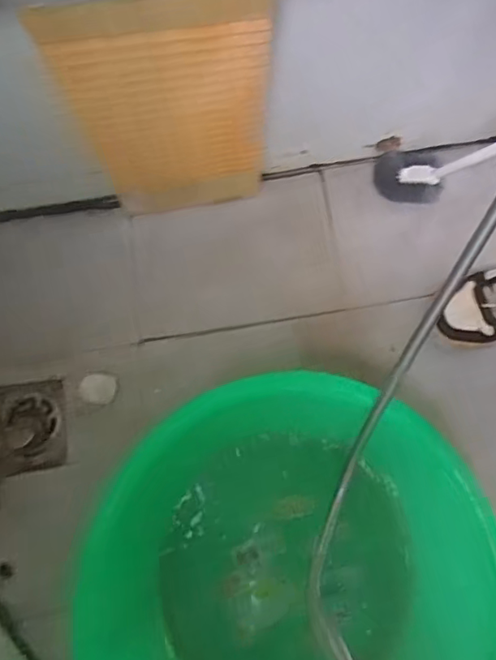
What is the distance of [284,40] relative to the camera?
519mm

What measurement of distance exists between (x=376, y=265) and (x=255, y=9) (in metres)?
0.470

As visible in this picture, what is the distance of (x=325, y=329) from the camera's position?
0.799 metres

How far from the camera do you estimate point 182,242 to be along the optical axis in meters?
0.811

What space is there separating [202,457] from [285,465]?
0.111m

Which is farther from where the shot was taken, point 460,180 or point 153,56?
point 460,180

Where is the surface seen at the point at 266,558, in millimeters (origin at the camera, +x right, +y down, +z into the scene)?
(26, 271, 753)

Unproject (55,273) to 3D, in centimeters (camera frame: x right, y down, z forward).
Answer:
(-27.7, -8.9, 79.9)

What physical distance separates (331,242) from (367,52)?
12.48 inches

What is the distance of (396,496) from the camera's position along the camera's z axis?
0.769 m

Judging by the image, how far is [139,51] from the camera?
1.467 ft

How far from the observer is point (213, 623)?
28.76 inches

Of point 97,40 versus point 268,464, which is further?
point 268,464

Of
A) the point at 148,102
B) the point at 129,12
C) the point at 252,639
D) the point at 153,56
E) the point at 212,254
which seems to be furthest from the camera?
the point at 212,254

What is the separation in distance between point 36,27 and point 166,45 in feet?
0.353

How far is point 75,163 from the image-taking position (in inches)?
26.96

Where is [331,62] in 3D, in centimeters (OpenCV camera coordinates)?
(9.5, -30.5, 56.8)

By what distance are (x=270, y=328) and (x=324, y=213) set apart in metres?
0.198

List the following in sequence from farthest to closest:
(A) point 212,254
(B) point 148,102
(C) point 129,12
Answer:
(A) point 212,254
(B) point 148,102
(C) point 129,12

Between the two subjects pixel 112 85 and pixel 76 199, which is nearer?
pixel 112 85

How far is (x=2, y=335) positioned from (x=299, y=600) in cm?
51.7

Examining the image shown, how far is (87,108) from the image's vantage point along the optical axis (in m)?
0.518

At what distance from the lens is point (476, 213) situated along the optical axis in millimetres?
793
